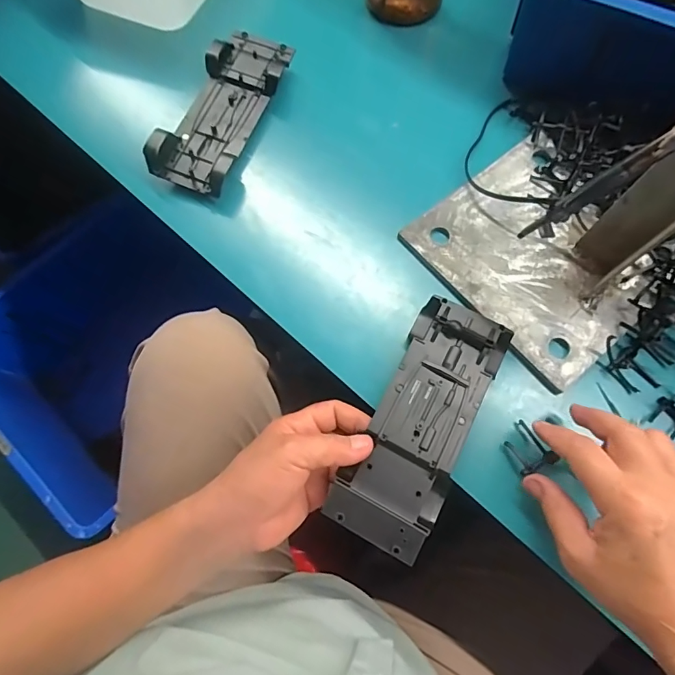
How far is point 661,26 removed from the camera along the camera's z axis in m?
0.36

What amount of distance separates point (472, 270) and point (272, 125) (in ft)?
0.85

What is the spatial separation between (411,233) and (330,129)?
173mm

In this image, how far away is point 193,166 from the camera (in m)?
0.42

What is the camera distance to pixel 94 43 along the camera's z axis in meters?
0.51

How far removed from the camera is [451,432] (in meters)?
0.33

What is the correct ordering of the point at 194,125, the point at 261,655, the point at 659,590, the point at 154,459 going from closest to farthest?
1. the point at 659,590
2. the point at 261,655
3. the point at 154,459
4. the point at 194,125

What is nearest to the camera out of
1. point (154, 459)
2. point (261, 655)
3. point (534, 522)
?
point (261, 655)

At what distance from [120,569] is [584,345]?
0.39 m

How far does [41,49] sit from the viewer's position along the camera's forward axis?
0.50m

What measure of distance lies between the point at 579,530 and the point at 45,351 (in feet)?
3.23

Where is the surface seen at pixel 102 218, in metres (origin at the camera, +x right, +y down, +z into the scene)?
(-0.482, -0.245, 0.912)

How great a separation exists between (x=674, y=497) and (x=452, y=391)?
0.15 meters

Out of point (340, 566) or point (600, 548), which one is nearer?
point (600, 548)

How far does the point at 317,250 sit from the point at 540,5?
323 mm

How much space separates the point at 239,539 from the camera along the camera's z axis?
0.29 metres

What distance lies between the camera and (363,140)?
1.610ft

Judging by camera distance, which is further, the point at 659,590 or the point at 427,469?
the point at 427,469

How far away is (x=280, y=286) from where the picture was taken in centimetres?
39.9

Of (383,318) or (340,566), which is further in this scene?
(340,566)

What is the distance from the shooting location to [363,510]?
0.32m

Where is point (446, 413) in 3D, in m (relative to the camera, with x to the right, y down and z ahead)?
(0.083, 0.058, 0.338)

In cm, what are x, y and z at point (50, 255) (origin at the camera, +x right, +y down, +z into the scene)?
(-58.3, -16.6, 90.3)
